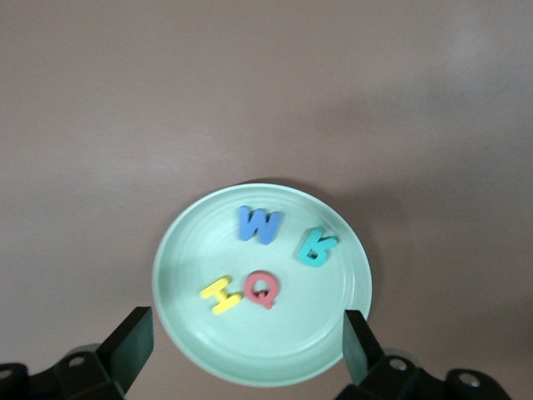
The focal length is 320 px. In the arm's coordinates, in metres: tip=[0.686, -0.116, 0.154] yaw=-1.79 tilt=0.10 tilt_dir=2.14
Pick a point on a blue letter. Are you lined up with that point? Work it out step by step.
Blue letter: pixel (254, 222)
Spot straight below the gripper: (268, 245)
Error right in the picture ≈ -0.012 m
Error up in the picture ≈ 0.023 m
Picture right, in the arm's axes = (cos(yaw), sin(yaw)) = (cos(-1.79), sin(-1.79)) = (-0.217, -0.976)
Picture up, in the arm's axes = (-sin(yaw), cos(yaw)) = (0.976, -0.217)
Move = error right × picture right + error up × picture up = -0.012 × (-0.217, -0.976) + 0.023 × (0.976, -0.217) = (0.025, 0.007) m
New position = tip + move = (0.686, -0.116) + (0.025, 0.007) = (0.711, -0.109) m
Distance to move = √(0.025² + 0.007²) = 0.026 m
Lined up (within 0.02 m)? 0.026 ≥ 0.02, so no
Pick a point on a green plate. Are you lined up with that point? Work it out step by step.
Green plate: pixel (252, 345)
Spot straight below the gripper: (268, 245)
Error right in the picture ≈ -0.019 m
Error up in the picture ≈ -0.108 m
Picture right, in the arm's axes = (cos(yaw), sin(yaw)) = (cos(-1.79), sin(-1.79)) = (-0.217, -0.976)
Picture up, in the arm's axes = (-sin(yaw), cos(yaw)) = (0.976, -0.217)
Move = error right × picture right + error up × picture up = -0.019 × (-0.217, -0.976) + (-0.108) × (0.976, -0.217) = (-0.101, 0.042) m
New position = tip + move = (0.686, -0.116) + (-0.101, 0.042) = (0.585, -0.074) m
Distance to move = √((-0.101)² + 0.042²) = 0.109 m
Lined up (within 0.02 m)? 0.109 ≥ 0.02, so no
